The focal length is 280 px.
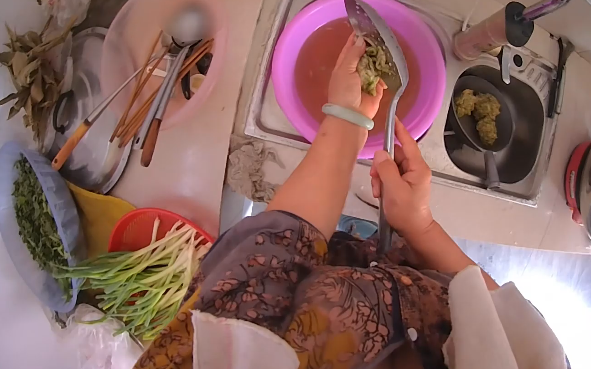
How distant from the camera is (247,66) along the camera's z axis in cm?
52.7

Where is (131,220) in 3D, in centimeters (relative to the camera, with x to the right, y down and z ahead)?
(-38.4, 9.3, 57.1)

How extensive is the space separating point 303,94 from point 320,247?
372 millimetres

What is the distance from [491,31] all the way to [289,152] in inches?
17.32

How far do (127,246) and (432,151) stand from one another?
0.742 meters

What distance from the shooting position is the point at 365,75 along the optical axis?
36.3 centimetres

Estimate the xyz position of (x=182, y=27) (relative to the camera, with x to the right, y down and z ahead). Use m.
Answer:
(-0.246, -0.311, 0.478)

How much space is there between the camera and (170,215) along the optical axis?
57.4cm

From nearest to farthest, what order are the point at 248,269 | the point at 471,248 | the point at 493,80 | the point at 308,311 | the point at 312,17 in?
the point at 308,311, the point at 248,269, the point at 312,17, the point at 493,80, the point at 471,248

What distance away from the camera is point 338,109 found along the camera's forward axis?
35.5 centimetres

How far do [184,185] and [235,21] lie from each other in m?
0.358

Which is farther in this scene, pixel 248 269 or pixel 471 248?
pixel 471 248

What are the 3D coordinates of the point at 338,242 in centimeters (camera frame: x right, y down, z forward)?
(6.3, 8.8, 41.5)

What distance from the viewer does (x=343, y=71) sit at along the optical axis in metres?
0.355

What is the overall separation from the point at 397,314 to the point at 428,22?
21.75 inches

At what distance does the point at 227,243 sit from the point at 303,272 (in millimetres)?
92

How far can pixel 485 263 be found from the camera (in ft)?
3.921

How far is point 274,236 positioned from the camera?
0.309 m

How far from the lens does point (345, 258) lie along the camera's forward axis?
1.233ft

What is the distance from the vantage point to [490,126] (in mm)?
532

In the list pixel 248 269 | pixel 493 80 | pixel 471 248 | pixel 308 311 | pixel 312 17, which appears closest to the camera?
pixel 308 311

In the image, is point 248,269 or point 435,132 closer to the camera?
point 248,269

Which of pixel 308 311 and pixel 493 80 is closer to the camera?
pixel 308 311
